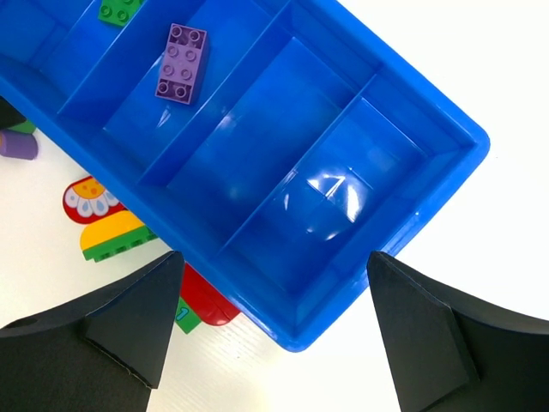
Q1. Which is closer to the gripper's jaws: the green lego seen at [111, 13], or the purple plastic brick seen at [184, 60]?
A1. purple plastic brick

Q2. Compute the lateral displacement of the green brick seen at [187, 319] from the center of the fingertips. [meters]
A2. 0.078 left

Q3. side-to-side offset of the blue tray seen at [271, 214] from fingertips
[meters]
A3. 0.004 left

Q4. Report the depth value at the blue tray. [meters] Digits only.
A4. 0.309

Q5. How far is it, along the gripper's heading, from the fingertips to the green brick seen at [187, 319] (meters)? Digits only.
A5. 0.039

